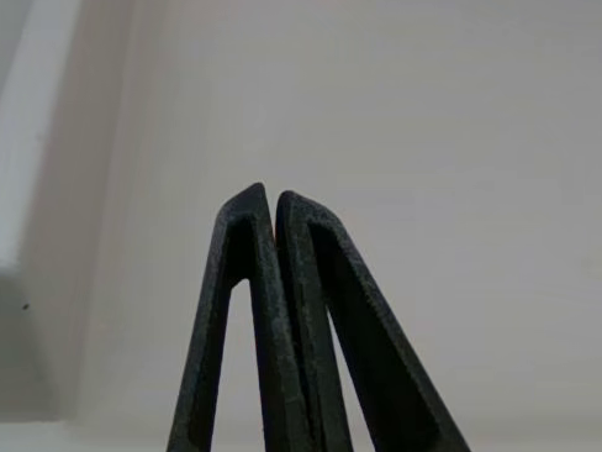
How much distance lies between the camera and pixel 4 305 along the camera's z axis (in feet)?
0.567

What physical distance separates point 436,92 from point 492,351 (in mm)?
123

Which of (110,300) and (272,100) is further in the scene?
(272,100)

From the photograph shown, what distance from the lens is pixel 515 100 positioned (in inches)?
12.51

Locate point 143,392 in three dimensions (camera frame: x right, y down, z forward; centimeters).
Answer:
(-4.4, 4.6, 21.7)

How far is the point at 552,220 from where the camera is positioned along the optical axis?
273 millimetres

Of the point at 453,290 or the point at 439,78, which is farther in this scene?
the point at 439,78

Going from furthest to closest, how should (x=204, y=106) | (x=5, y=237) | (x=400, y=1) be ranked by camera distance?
(x=400, y=1) > (x=204, y=106) > (x=5, y=237)

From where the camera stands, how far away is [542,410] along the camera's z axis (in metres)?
0.222

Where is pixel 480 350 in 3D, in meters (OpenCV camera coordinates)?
(0.051, 0.036, 0.234)

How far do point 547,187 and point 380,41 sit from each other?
0.334ft

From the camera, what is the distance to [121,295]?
0.240 m

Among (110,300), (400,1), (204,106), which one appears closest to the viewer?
(110,300)

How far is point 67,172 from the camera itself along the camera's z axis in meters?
0.219

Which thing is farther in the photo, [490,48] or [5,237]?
[490,48]

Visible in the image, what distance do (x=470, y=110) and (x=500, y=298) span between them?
0.303 feet

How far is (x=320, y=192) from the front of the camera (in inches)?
10.91

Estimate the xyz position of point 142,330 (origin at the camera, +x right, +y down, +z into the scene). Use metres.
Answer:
(-0.047, 0.031, 0.231)

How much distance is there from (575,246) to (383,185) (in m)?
0.065

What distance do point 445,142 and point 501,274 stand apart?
0.209ft

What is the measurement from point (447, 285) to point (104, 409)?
0.364 feet

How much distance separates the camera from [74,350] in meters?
0.210

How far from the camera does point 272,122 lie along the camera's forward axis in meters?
0.303
